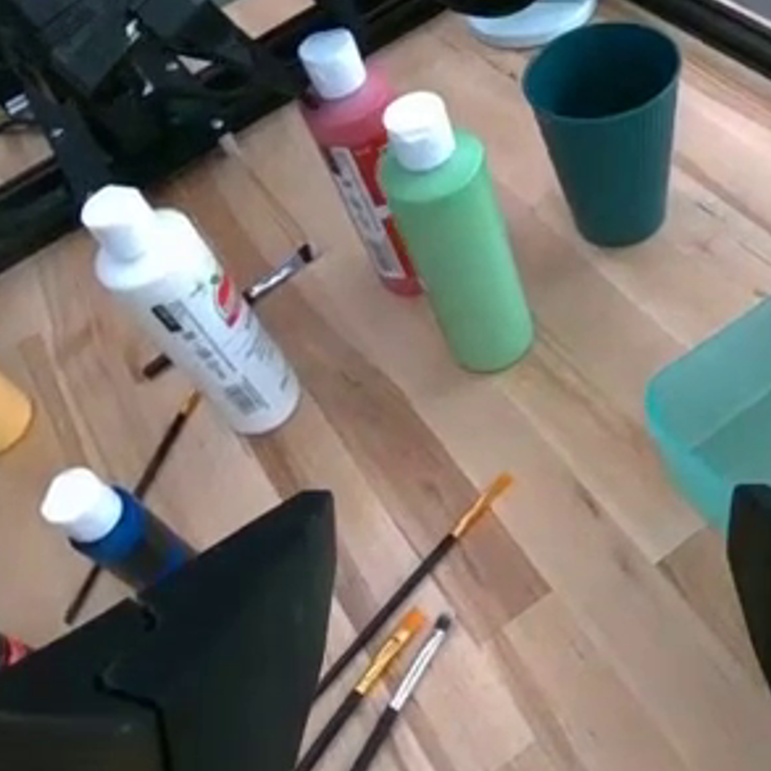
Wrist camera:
What does the dark green cup measure lengthwise?
a. 122 millimetres
b. 77 millimetres
=> a
Range to the pink bottle at [348, 98]?
a. 422 millimetres
b. 908 millimetres
=> a
gripper aperture needed for the dark green cup?
a. 67 millimetres
b. 44 millimetres
=> a
